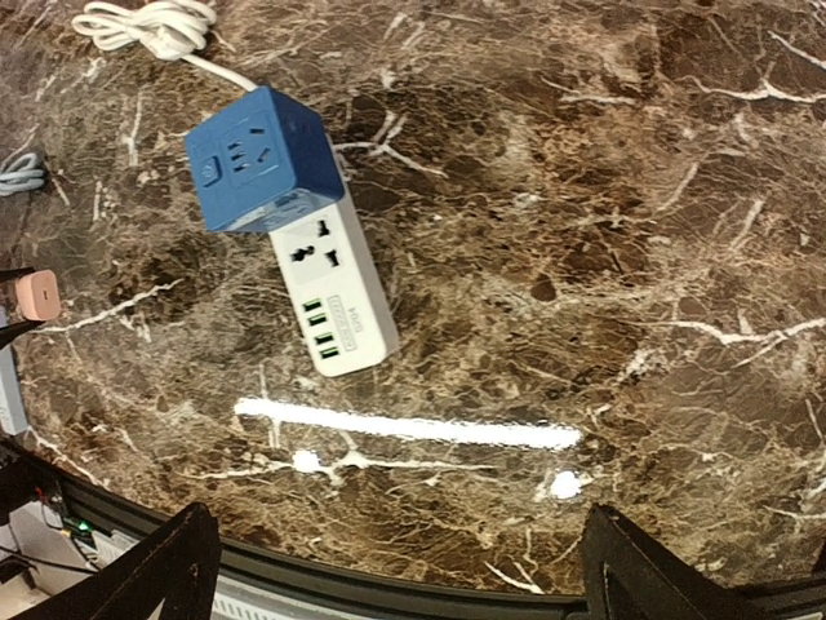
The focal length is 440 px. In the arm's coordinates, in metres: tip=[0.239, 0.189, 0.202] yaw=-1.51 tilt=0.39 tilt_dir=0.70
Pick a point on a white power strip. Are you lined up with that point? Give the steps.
White power strip: pixel (340, 302)
Spot straight below the gripper: (475, 351)
Error right in the image ≈ -0.078 m
Error up in the image ≈ 0.034 m
Image right, in the arm's axes = (cos(yaw), sin(yaw)) = (cos(-1.51), sin(-1.51)) = (0.061, -0.998)
Image up, in the arm's axes = (-sin(yaw), cos(yaw)) = (0.998, 0.061)
Move = error right × image right + error up × image up = -0.078 × (0.061, -0.998) + 0.034 × (0.998, 0.061) = (0.029, 0.080) m
Goal = tip + move = (0.239, 0.189) + (0.029, 0.080) = (0.268, 0.269) m
Distance to move = √(0.029² + 0.080²) = 0.085 m
Lined up (within 0.02 m)? 0.085 ≥ 0.02, so no
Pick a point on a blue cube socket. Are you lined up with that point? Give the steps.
Blue cube socket: pixel (262, 160)
Spot straight below the gripper: (475, 351)
Error right in the image ≈ -0.092 m
Error up in the image ≈ 0.110 m
Image right, in the arm's axes = (cos(yaw), sin(yaw)) = (cos(-1.51), sin(-1.51)) = (0.061, -0.998)
Image up, in the arm's axes = (-sin(yaw), cos(yaw)) = (0.998, 0.061)
Move = error right × image right + error up × image up = -0.092 × (0.061, -0.998) + 0.110 × (0.998, 0.061) = (0.104, 0.099) m
Goal = tip + move = (0.239, 0.189) + (0.104, 0.099) = (0.343, 0.288) m
Distance to move = √(0.104² + 0.099²) = 0.144 m
Lined up (within 0.02 m)? 0.144 ≥ 0.02, so no
